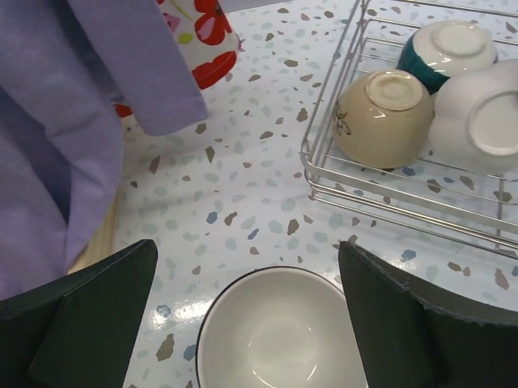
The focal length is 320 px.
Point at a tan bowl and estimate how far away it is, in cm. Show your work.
Location: (384, 113)
Opposite edges: (370, 166), (394, 70)
Span in pixels = √((394 - 370)² + (166 - 70)²) = 99 px
Physical span ≈ 10.6 cm
Depth = focal length × physical span / span in pixels = 320 × 10.6 / 99 = 34.3 cm
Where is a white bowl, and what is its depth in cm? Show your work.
Location: (473, 131)
Opposite edges: (473, 72), (473, 171)
Span in pixels = 171 - 72 = 99 px
Physical span ≈ 8.5 cm
Depth = focal length × physical span / span in pixels = 320 × 8.5 / 99 = 27.5 cm
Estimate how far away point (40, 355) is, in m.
0.070
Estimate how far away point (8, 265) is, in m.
0.290
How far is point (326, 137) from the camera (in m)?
0.416
